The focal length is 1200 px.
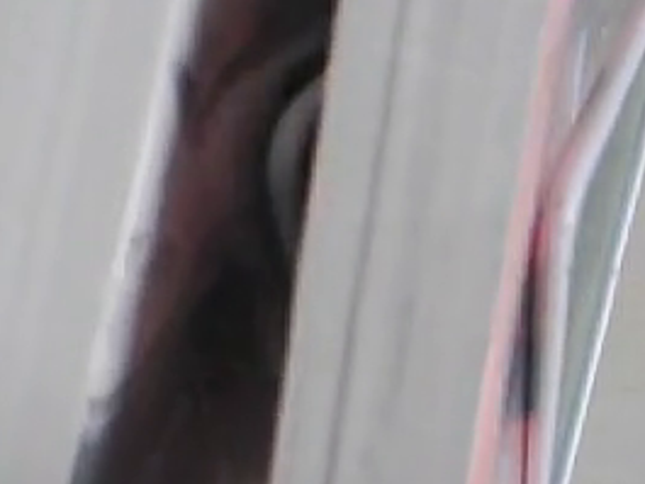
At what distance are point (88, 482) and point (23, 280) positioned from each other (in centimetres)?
1.8

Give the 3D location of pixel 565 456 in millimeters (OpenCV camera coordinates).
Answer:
(60, 53, 290)

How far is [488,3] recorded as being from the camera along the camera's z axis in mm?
93

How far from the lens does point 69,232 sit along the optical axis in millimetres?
100

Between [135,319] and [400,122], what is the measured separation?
1.12 inches

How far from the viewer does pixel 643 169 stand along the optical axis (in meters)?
0.296

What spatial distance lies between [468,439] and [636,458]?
217mm

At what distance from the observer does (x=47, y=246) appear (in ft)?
0.329

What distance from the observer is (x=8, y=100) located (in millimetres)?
102

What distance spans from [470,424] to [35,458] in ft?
0.119

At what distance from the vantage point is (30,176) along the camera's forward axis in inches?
3.98

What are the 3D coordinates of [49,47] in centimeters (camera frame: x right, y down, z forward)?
(-2.2, -1.6, 10.2)

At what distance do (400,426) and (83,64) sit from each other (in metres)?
0.040

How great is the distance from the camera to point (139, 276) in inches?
3.99

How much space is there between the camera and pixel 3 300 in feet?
0.330

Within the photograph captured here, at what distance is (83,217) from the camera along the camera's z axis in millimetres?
100

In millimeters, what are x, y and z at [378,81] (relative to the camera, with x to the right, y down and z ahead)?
(4, -12, 93)
